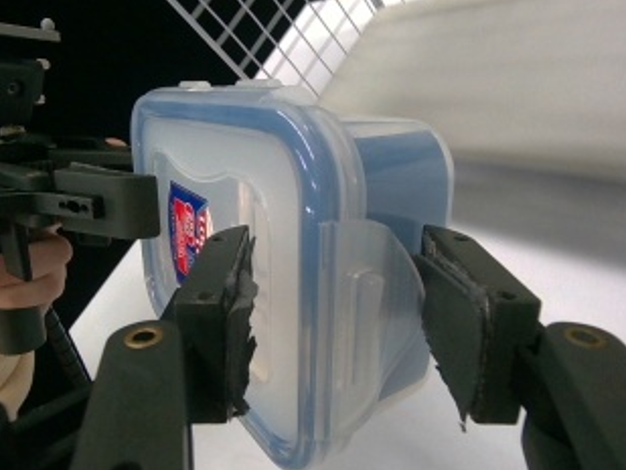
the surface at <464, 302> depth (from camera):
3 in
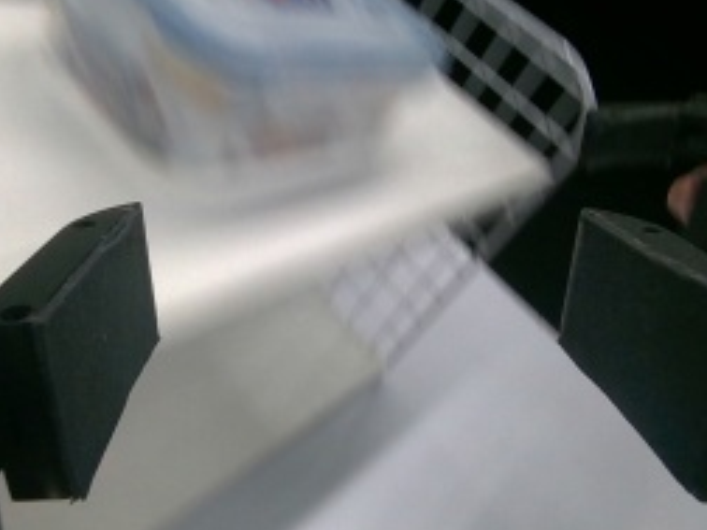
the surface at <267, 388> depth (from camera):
15 in
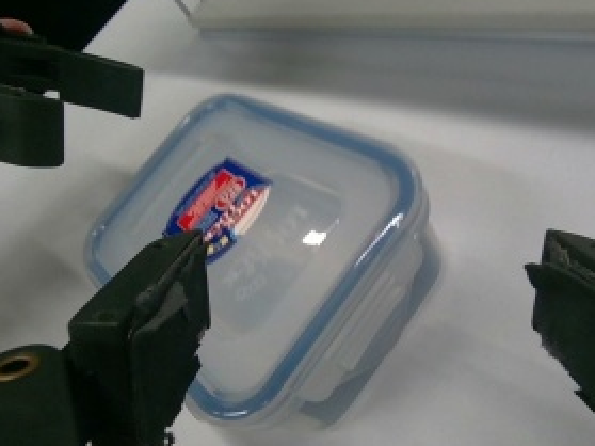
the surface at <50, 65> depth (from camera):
9 in
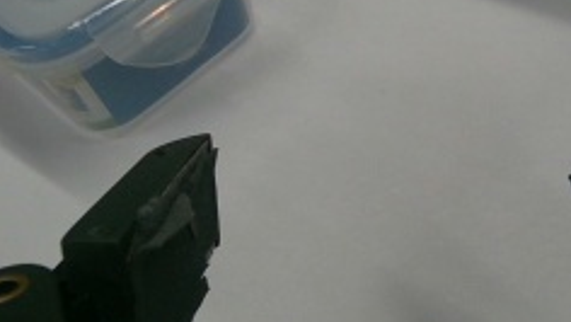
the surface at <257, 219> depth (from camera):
7 in
